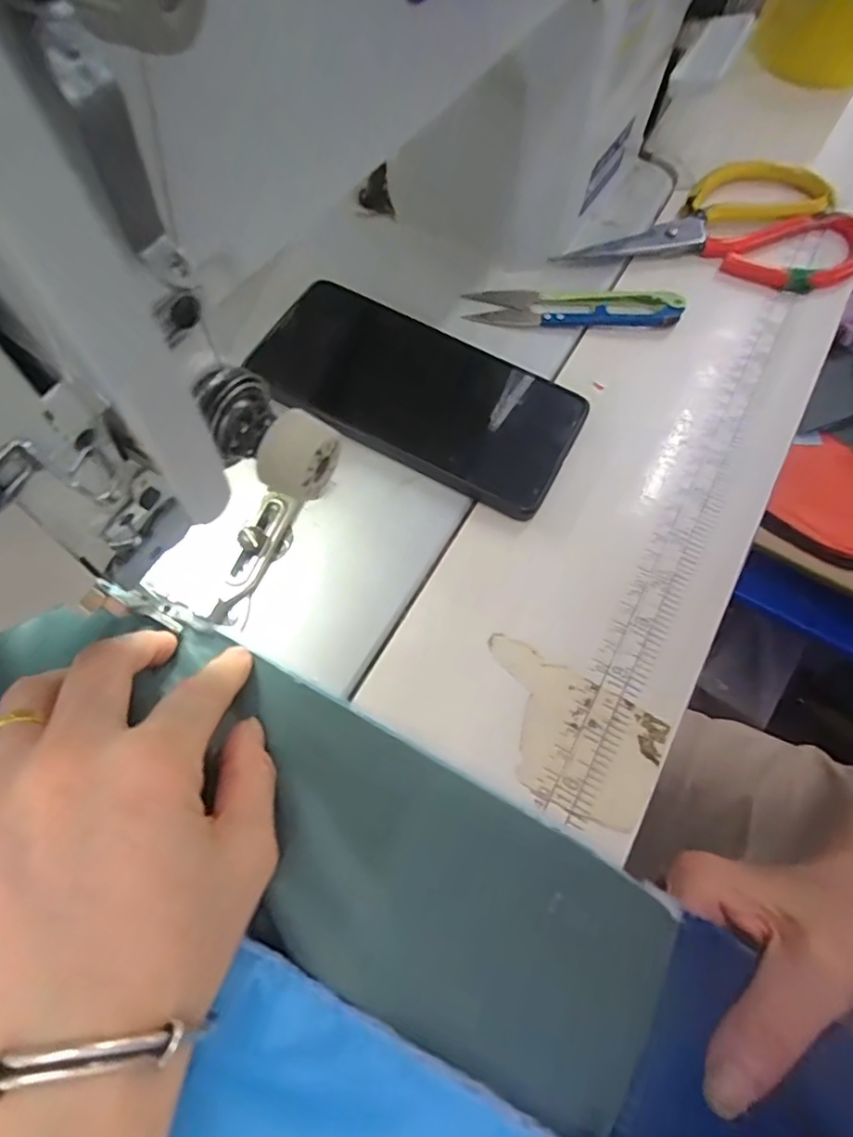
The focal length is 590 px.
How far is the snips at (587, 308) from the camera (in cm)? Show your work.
Edge pixels: (465, 300), (685, 303)
Actual span ≈ 12.3 cm
Apparent span = √((685 - 465)² + (303 - 300)²) = 220 px
Depth = focal length × actual span / apparent span = 590 × 12.3 / 220 = 33.0 cm
